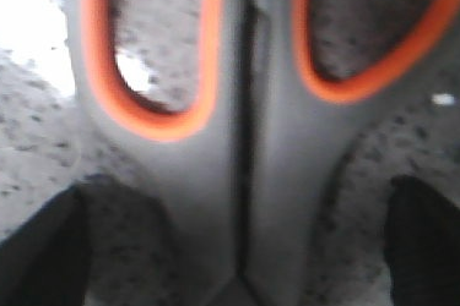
Q: From the wrist cam's point of view, where is the scissors at (263, 67) relative to the gripper's aim, horizontally and vertically? Round it. Tell me briefly.
A: Translate 0 centimeters to the right and 3 centimeters up.
